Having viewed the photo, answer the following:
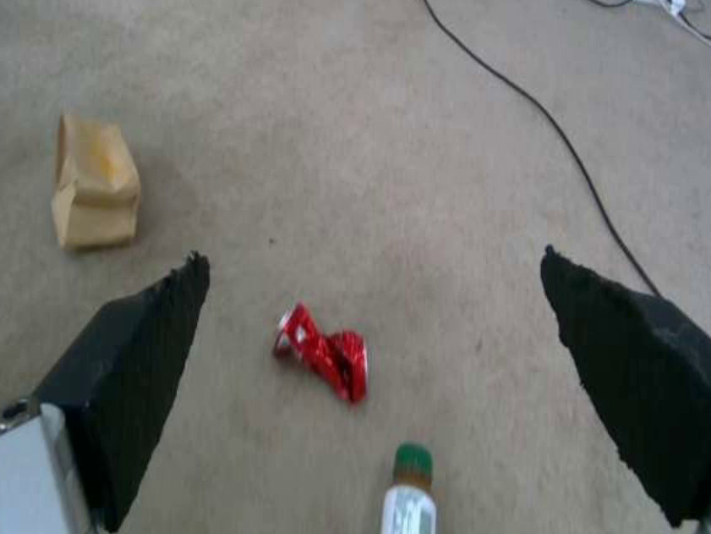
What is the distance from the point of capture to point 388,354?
53.0 centimetres

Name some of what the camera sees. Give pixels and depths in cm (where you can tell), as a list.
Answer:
- crushed red wrapper [323,359]: 47.4 cm
- black cable [546,114]
- brown paper bag [94,182]: 52.3 cm
- green-capped bottle [409,496]: 38.8 cm

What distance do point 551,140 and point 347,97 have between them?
16.96 inches

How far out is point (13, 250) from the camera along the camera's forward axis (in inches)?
20.83

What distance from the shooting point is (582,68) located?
108.7 cm

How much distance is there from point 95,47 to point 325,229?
1.922ft

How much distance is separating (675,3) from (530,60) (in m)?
0.750

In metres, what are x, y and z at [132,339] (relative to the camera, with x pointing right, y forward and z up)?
(-0.044, 0.080, -0.011)

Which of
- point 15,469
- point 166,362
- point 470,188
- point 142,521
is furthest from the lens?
point 470,188

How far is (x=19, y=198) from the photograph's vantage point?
1.892 ft

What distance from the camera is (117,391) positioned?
0.073 metres

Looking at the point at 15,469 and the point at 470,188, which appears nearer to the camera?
the point at 15,469

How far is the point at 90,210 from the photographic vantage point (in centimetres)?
52.4

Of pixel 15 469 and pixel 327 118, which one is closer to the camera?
pixel 15 469

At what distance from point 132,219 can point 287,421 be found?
0.303 meters

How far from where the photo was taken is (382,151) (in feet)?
2.505

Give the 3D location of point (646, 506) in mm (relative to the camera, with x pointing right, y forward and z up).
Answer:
(330, 472, -204)

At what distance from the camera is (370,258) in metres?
0.615
